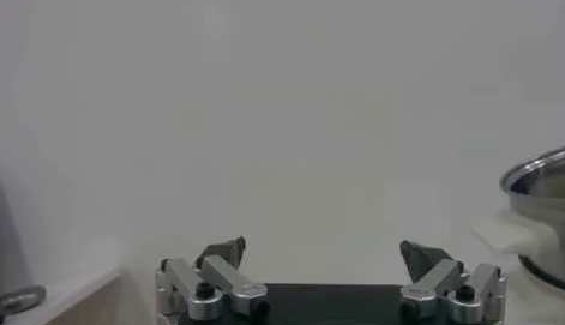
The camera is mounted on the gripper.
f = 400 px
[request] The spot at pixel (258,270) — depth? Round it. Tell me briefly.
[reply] Roughly 0.66 meters from the viewpoint.
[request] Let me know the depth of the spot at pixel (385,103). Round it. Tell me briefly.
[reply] Looks like 0.62 meters.
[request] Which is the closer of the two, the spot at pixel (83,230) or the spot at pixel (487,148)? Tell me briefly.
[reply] Closer: the spot at pixel (487,148)
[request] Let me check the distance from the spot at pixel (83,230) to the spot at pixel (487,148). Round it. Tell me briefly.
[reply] They're about 0.68 meters apart.
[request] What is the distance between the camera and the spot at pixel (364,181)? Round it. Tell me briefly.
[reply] 0.63 meters.
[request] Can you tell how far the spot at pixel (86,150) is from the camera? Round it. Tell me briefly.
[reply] I'd say 0.69 meters.
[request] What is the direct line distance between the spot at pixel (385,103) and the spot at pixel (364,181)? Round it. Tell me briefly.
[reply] My estimate is 0.13 meters.
